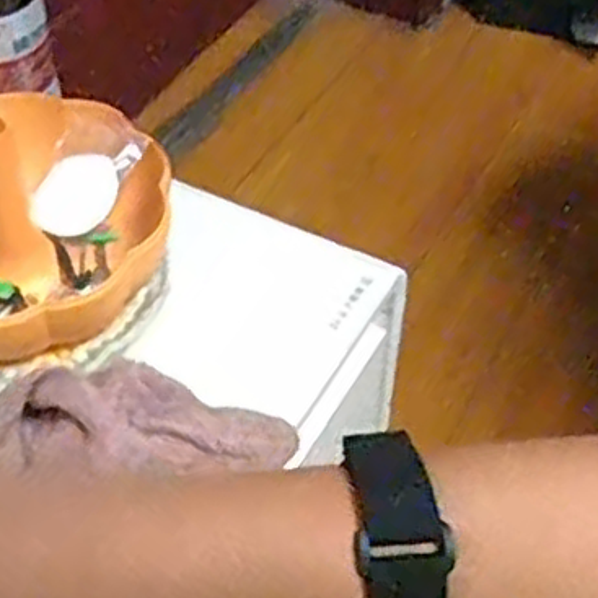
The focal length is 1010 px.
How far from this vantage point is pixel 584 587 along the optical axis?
0.31 meters

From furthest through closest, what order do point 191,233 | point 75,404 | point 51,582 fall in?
point 191,233 → point 75,404 → point 51,582

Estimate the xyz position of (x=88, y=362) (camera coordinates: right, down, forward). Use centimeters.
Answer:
(-11.5, 3.5, 54.8)

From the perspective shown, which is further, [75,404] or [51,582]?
[75,404]

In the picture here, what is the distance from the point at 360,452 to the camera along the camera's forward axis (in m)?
0.33

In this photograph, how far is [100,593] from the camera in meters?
0.30

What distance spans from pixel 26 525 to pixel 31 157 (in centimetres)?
36.9

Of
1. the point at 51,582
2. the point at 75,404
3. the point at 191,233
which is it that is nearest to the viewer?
the point at 51,582

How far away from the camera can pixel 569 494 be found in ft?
1.03

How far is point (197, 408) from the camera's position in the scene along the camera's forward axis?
1.620 feet

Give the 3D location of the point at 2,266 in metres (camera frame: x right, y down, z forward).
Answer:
(-0.169, -0.019, 0.569)

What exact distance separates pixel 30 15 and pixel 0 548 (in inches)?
16.05

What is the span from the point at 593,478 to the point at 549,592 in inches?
1.46

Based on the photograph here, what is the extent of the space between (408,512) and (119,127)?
36.5 cm

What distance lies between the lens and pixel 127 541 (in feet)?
0.98

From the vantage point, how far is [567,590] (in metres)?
0.31

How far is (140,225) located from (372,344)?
0.542 ft

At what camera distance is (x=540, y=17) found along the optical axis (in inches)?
55.96

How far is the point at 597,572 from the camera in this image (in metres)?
0.31

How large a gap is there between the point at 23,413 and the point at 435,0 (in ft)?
3.79

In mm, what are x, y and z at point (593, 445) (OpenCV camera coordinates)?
(92, 46, 321)
